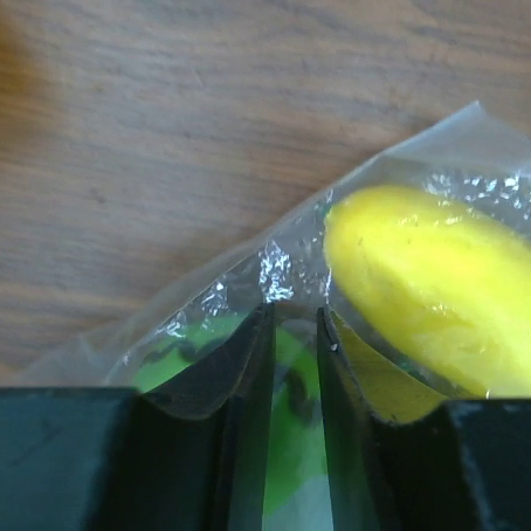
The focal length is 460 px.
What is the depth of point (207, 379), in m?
0.09
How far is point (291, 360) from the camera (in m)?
0.15
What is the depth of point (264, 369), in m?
0.09
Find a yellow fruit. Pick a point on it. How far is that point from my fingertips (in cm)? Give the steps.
Where the fingertips would meet: at (293, 313), depth ~ 14.9 cm
Yellow fruit: at (471, 300), depth ~ 13.7 cm
Ahead = object depth - fingertip depth = 13.7 - 14.9 = -1.2 cm
Right of the fingertips ~ 5.3 cm
Down from the fingertips ~ -0.5 cm
Straight-line distance = sqrt(ahead**2 + right**2 + down**2) = sqrt((-1.2)**2 + 5.3**2 + (-0.5)**2) = 5.5 cm
